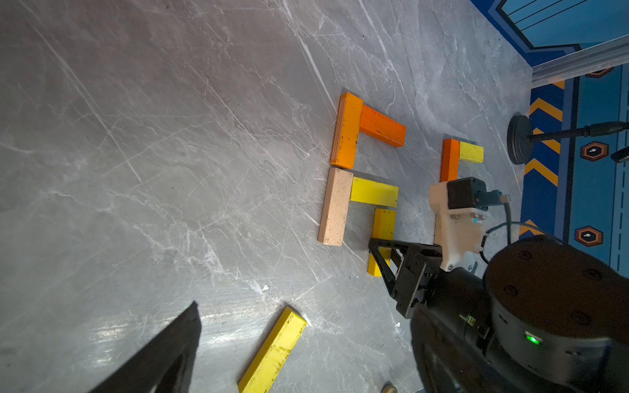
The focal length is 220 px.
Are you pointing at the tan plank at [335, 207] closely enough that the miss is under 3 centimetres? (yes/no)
no
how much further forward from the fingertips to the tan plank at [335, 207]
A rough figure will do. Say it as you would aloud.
seventeen centimetres
